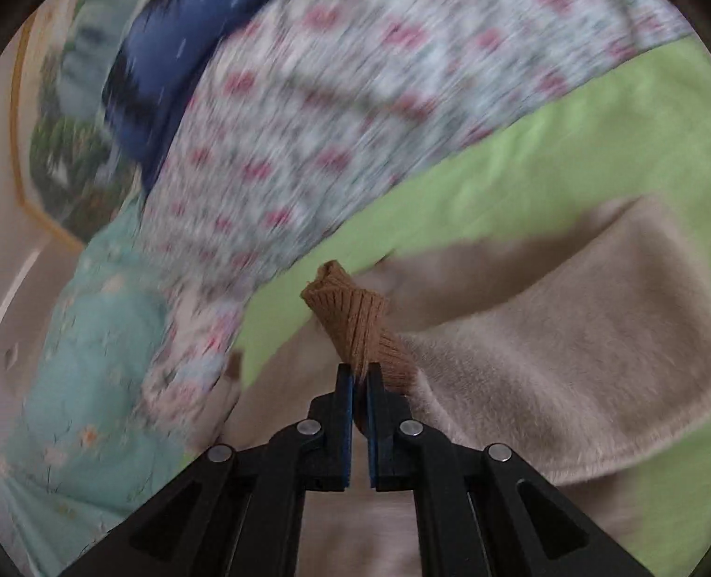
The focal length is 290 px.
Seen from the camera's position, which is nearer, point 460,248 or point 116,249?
point 460,248

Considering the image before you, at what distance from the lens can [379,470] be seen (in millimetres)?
60

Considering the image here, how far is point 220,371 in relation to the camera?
2.010ft

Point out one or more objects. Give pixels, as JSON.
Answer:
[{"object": "dark blue cloth", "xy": [171, 51]}]

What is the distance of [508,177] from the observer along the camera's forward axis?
299 millimetres

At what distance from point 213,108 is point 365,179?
0.917 ft

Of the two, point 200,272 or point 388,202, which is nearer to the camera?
point 388,202

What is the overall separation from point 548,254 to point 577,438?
186 mm

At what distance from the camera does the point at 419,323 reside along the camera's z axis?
1.017 ft

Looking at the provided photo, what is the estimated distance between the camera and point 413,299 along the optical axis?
0.323 metres

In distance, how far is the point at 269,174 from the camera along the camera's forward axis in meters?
0.419

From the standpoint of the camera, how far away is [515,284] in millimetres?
241

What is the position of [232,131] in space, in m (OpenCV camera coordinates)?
(-0.190, -0.245, 0.370)

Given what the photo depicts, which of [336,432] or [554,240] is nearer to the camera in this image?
[336,432]

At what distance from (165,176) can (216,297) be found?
0.345 metres

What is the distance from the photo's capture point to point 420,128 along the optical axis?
35.1 cm

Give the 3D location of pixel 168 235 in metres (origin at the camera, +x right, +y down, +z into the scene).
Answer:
(-0.441, -0.130, 0.568)

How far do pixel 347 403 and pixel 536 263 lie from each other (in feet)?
0.772
